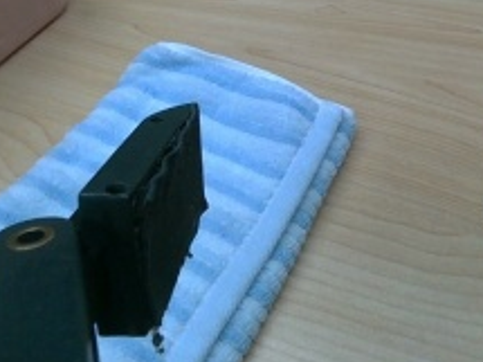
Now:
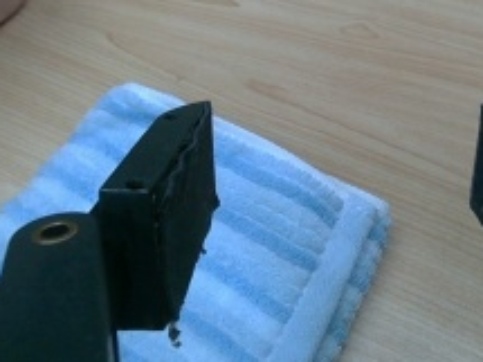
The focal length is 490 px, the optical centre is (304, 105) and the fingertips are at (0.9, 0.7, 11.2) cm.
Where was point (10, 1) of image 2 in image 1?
[57, 5]
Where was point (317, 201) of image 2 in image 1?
[300, 104]
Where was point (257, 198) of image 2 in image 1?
[257, 107]
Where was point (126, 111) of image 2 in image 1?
[158, 60]
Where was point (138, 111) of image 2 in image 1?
[167, 59]
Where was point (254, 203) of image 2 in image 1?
[255, 110]
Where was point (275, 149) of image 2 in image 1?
[268, 74]
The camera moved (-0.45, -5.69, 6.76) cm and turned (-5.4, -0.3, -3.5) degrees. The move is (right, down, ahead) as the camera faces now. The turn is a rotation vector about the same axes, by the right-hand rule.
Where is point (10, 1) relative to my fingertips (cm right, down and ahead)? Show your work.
Same point in image 1: (57, 5)
Lens distortion: small
Without the rotation = (57, 5) rotated by (5.4, 0.3, 3.5) degrees = (62, -59)
Parallax in y = -59 - 1 = -60 px
Pixels from centre = -59 - 105 = -164 px
Depth = (focal length × move down - pixels from centre × move ahead) / parallax = (490 × (-5.69) - (-164) × 6.76) / (-60) = (-2788.1 - (-1108.64)) / (-60) = -1679.46 / (-60) = 28.0 cm
Right of the camera ≈ -17.0 cm
Down from the camera ≈ -6.0 cm
From the fingertips = (right, down, depth) - fingertips = (-17.0, -6.0, 28.0) - (0.9, 0.7, 11.2) = (-17.9, -6.7, 16.8) cm
Between the fingers? no
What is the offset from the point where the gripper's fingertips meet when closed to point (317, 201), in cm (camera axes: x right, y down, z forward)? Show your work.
Same point in image 1: (300, 104)
Lens distortion: small
Without the rotation = (300, 104) rotated by (5.4, 0.3, 3.5) degrees = (304, 58)
Parallax in y = 58 - 201 = -143 px
Pixels from centre = 58 - 105 = -47 px
Depth = (focal length × move down - pixels from centre × move ahead) / parallax = (490 × (-5.69) - (-47) × 6.76) / (-143) = (-2788.1 - (-317.72)) / (-143) = -2470.38 / (-143) = 17.3 cm
Right of the camera = (x - centre x) × depth / focal length = (317 - 304) × 17.3 / 490 = 0.5 cm
Down from the camera = (y - centre y) × depth / focal length = (201 - 105) × 17.3 / 490 = 3.4 cm
From the fingertips = (right, down, depth) - fingertips = (0.5, 3.4, 17.3) - (0.9, 0.7, 11.2) = (-0.4, 2.7, 6.1) cm
Between the fingers? no
